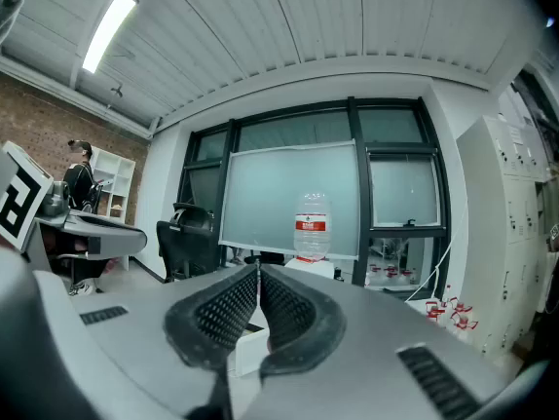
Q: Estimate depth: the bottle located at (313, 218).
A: 82.7cm
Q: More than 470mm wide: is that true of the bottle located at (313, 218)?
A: nope
